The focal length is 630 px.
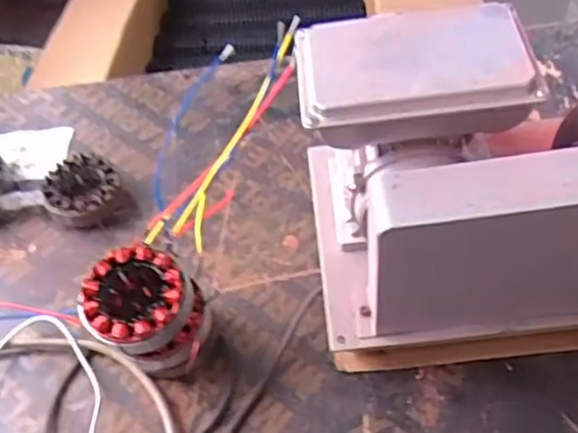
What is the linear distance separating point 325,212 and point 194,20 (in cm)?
92.4

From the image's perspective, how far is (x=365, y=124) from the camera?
18.70 inches

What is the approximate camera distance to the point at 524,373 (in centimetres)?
55.7

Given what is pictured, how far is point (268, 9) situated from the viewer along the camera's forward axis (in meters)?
1.362

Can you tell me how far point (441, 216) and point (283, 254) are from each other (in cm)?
26.4

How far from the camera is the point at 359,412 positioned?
0.545 metres

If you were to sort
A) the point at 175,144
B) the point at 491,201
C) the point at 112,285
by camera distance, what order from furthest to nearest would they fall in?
the point at 175,144, the point at 112,285, the point at 491,201

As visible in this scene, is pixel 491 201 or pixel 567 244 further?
pixel 567 244

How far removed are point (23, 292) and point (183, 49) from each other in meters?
0.791

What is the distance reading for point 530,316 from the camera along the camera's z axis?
53.9 cm

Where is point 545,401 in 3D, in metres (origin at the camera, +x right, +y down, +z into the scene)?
(0.225, 0.162, 0.536)

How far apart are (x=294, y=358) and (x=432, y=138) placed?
24.0 cm

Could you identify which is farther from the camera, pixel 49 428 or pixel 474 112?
pixel 49 428

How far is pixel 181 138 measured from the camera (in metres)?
0.784

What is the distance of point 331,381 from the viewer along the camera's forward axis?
56.7 centimetres

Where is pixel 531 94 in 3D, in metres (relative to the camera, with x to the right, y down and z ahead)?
(0.177, -0.089, 0.462)

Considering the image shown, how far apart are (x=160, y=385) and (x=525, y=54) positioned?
417 millimetres

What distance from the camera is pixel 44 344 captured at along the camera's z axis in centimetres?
61.7

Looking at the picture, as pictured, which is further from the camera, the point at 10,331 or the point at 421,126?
the point at 10,331

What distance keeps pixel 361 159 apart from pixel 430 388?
0.705 feet

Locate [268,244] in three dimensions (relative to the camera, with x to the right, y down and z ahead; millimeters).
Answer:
(-21, 31, 673)

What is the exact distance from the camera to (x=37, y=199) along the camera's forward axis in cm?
71.4

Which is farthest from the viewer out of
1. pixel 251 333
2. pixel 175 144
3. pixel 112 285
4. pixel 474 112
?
pixel 175 144
